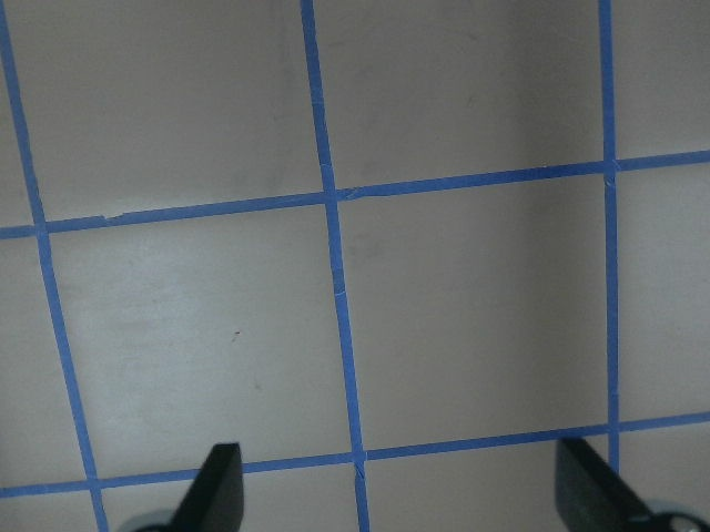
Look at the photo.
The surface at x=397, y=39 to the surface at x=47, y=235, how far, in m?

About 0.33 m.

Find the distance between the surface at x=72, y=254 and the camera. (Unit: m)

The camera is 0.44 m from the surface at x=72, y=254.

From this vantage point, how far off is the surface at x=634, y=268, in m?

About 0.45 m.

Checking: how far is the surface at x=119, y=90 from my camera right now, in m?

The depth is 0.42 m.

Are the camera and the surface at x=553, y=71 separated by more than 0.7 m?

No.

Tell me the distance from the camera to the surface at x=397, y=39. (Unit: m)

Somewhere near 0.42 m.

